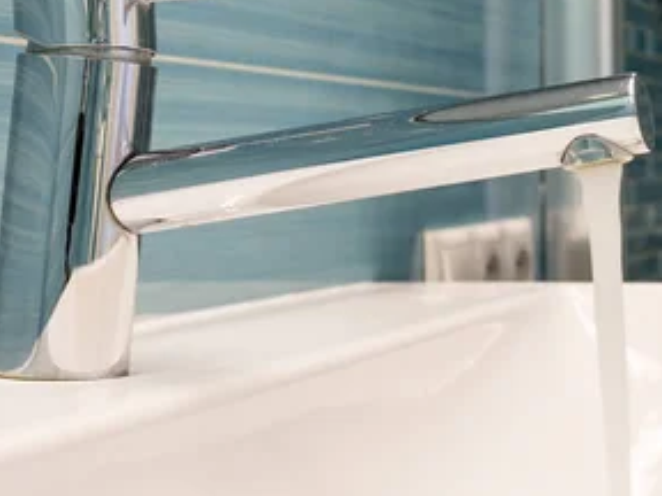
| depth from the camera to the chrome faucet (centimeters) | 74 |
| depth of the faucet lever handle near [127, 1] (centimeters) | 73 |
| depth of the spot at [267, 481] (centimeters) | 74 |
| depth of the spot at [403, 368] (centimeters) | 83 |
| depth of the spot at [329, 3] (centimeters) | 102 |
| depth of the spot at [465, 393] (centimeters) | 88 |
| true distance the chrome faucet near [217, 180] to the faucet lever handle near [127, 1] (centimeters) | 5 |
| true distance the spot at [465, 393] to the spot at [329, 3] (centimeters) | 20 |
